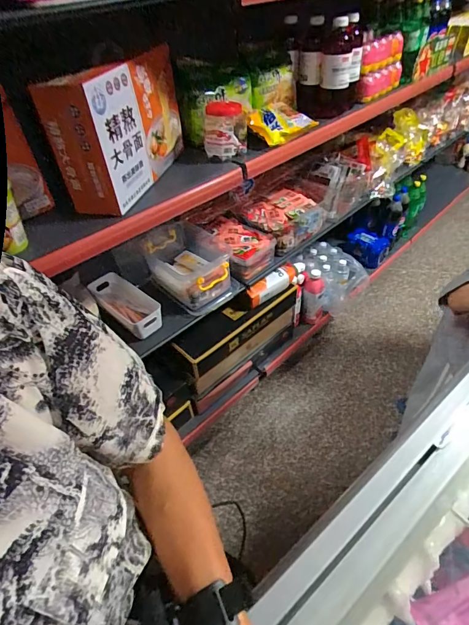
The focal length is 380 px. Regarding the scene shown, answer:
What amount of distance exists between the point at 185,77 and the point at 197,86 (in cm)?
3.7

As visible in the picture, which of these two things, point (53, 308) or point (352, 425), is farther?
point (352, 425)

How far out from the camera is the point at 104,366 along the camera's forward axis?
26.2 cm

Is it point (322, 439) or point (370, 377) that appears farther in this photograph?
point (370, 377)

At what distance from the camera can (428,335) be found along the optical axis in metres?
1.655

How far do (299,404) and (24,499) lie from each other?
138.1cm

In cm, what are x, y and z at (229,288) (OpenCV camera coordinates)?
(-1.6, -7.2, 114.0)

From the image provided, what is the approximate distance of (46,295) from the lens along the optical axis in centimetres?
22.1

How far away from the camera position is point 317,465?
52.13 inches

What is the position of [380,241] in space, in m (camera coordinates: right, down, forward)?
(0.705, -0.341, 1.810)

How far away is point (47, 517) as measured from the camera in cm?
20.3

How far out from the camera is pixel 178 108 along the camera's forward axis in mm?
916

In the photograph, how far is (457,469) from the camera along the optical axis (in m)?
0.440

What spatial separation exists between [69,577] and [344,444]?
1.310 m

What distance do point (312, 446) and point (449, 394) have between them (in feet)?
3.158

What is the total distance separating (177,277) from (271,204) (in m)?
0.489

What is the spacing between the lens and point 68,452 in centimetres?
22.6

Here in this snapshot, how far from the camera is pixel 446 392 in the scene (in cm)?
50.2

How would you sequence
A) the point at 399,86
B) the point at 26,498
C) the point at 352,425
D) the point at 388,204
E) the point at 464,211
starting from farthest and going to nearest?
the point at 464,211 → the point at 388,204 → the point at 352,425 → the point at 399,86 → the point at 26,498

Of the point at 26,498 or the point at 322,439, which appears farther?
the point at 322,439

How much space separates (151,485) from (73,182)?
1.994 feet

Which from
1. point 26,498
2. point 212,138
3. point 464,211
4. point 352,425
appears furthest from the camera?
point 464,211

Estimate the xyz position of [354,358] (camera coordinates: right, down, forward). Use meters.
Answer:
(0.524, 0.202, 1.641)
